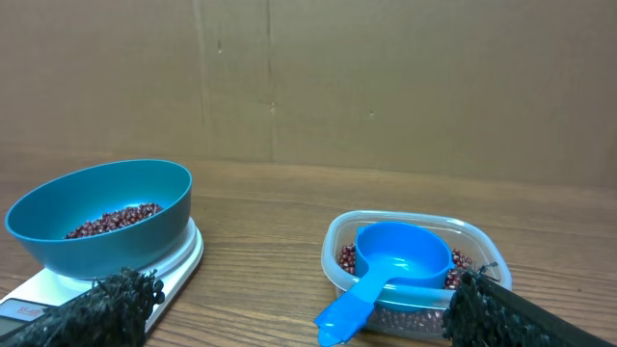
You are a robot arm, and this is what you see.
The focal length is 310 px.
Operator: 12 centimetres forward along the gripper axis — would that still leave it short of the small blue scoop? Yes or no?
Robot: yes
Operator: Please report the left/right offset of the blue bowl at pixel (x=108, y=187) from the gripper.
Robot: left: 25 centimetres
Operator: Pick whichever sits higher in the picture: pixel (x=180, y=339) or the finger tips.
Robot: the finger tips
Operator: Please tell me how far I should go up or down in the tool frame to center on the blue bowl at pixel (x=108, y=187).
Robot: down: 11 centimetres
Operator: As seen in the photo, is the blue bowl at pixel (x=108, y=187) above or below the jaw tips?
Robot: above
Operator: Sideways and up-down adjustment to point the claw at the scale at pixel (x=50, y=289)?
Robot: left: 26 centimetres and down: 17 centimetres
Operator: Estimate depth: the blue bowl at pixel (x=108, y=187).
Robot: 39 centimetres
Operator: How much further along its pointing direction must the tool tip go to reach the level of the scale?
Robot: 16 centimetres
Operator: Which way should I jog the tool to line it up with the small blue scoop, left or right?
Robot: right
